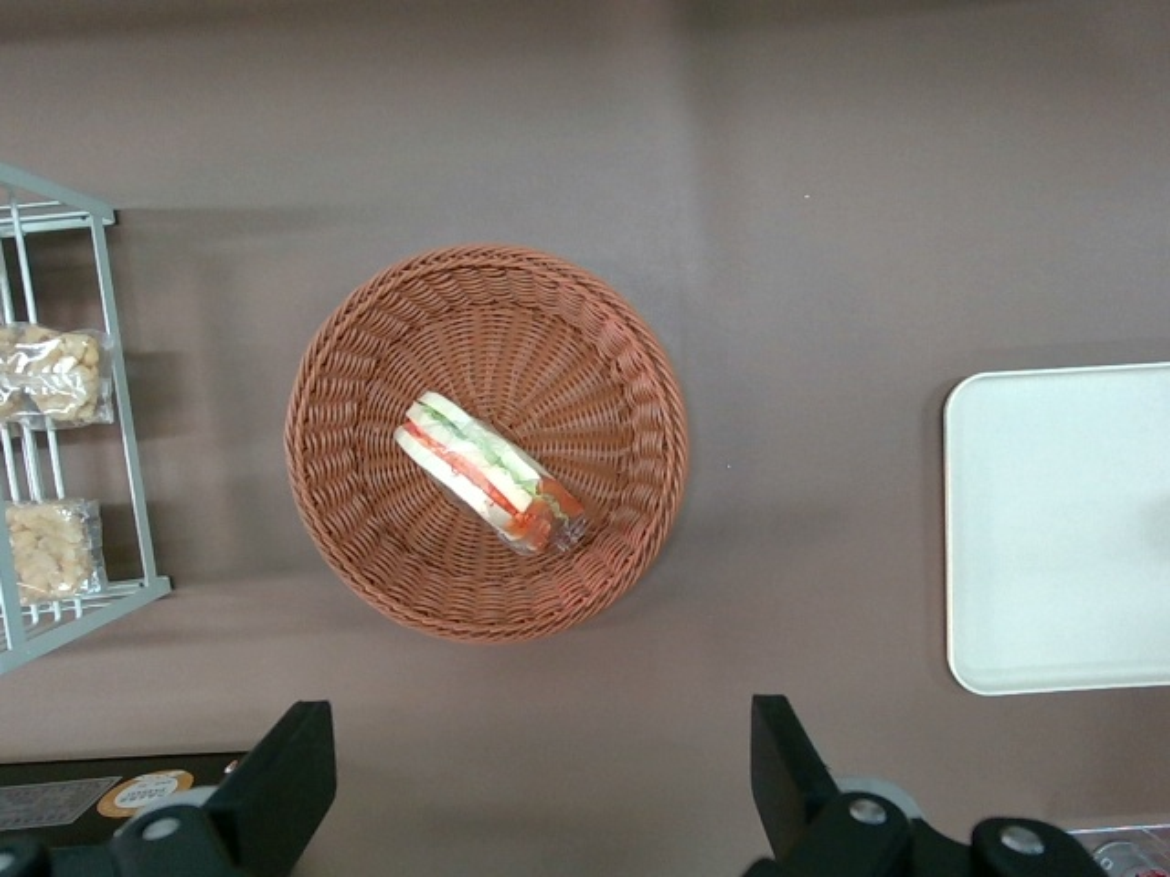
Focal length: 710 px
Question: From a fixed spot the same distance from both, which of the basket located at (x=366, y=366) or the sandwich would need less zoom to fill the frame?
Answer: the basket

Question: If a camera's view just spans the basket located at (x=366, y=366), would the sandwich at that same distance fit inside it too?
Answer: yes

